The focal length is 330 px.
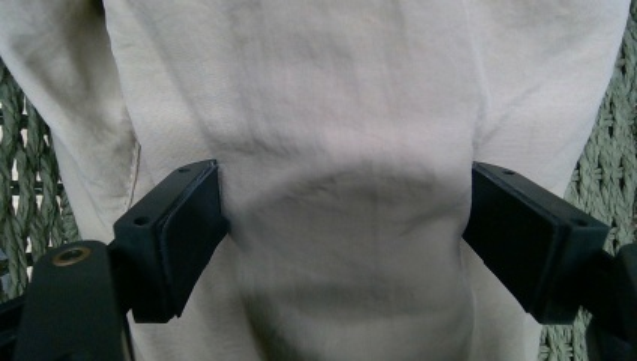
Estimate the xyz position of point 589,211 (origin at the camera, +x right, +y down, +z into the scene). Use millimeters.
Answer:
(119, 13, 142)

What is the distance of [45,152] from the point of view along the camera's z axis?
12.3 cm

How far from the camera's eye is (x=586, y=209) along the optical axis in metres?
0.142

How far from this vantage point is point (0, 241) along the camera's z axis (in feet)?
0.362

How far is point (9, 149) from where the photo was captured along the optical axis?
0.366 ft

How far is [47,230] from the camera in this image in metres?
0.127

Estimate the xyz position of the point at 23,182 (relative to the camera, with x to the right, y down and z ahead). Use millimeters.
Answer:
(-106, 1, 116)

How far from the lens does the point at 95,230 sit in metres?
0.116

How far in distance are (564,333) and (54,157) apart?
0.746 feet

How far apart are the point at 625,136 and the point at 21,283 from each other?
0.815ft

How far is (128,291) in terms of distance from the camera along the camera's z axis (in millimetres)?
70

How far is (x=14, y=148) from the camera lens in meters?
0.114

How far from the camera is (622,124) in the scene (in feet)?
0.463

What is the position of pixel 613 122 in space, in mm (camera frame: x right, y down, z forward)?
(129, -25, 141)
